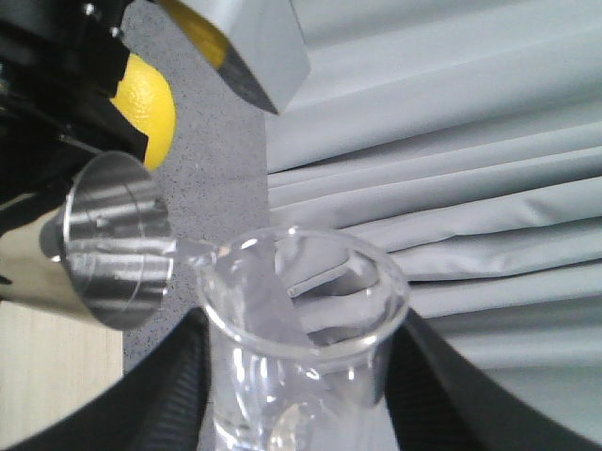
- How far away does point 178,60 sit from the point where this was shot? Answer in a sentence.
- In camera coordinates, point 178,60 has a depth of 497 millimeters.
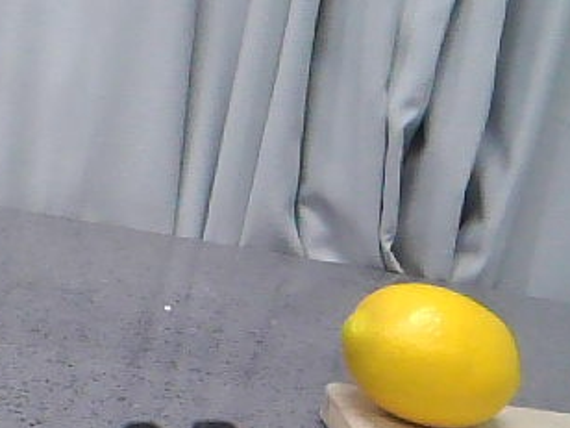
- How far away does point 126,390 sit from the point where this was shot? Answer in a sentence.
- In camera coordinates, point 126,390 has a depth of 447 millimeters.
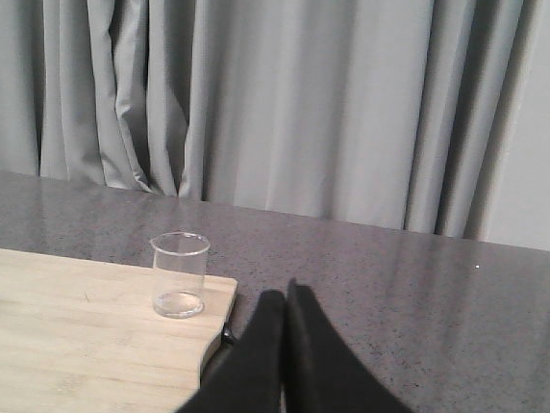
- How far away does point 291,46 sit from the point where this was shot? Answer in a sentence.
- In camera coordinates, point 291,46 has a depth of 721 millimeters.
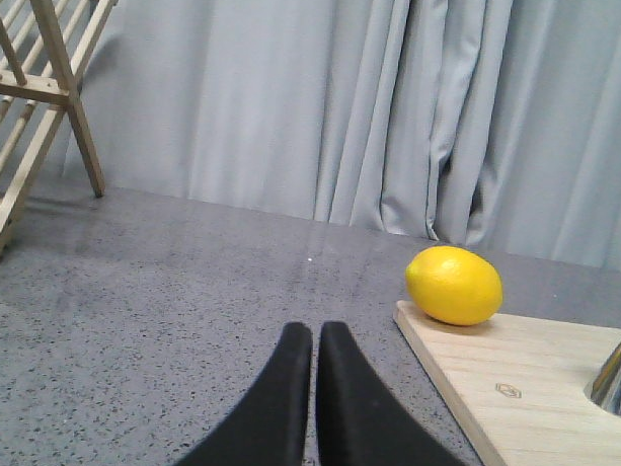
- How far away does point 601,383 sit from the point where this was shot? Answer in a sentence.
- In camera coordinates, point 601,383 has a depth of 351 millimeters.
